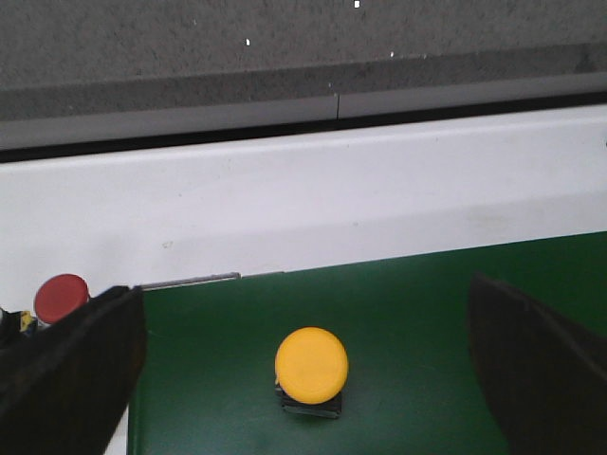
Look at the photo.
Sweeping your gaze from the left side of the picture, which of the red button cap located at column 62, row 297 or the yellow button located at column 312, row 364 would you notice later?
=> the yellow button
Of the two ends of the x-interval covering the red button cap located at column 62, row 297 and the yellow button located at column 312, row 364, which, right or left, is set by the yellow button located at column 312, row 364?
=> right
